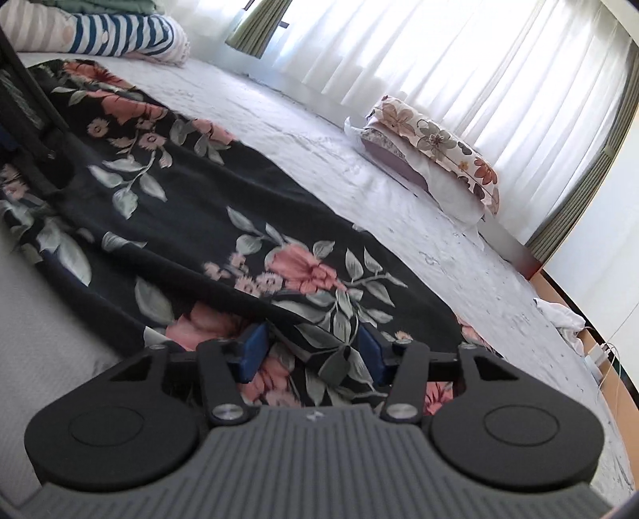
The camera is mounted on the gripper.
Looking at the spot at pixel (456, 284) and the spot at pixel (414, 302), what sits nearer the lens is the spot at pixel (414, 302).
Looking through the camera, the spot at pixel (462, 70) is about 129.5 cm away.
Along the camera's viewing axis, the spot at pixel (437, 329) is 27.4 cm out.
The z-distance from the camera to the spot at pixel (274, 72) is 156.1 cm.
The photo places the spot at pixel (549, 250) at a depth of 139.6 cm.
